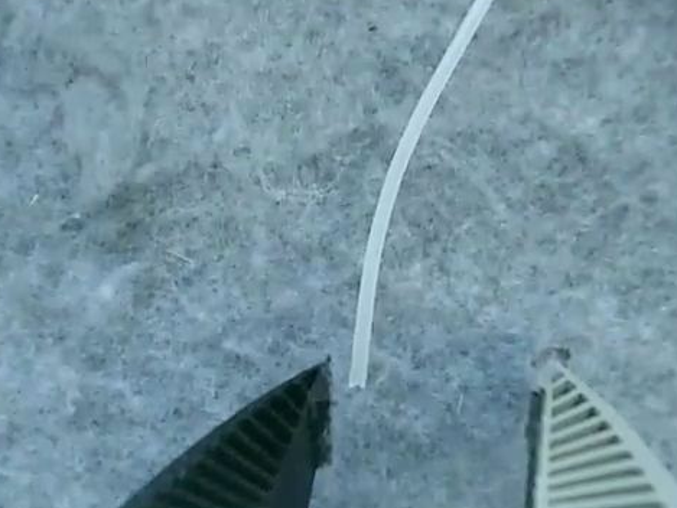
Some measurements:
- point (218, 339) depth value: 6.4 inches
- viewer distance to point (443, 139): 6.4 inches
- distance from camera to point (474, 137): 6.3 inches
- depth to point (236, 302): 6.4 inches
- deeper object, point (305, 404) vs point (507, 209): point (507, 209)
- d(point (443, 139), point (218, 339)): 2.9 inches
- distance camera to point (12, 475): 6.4 inches
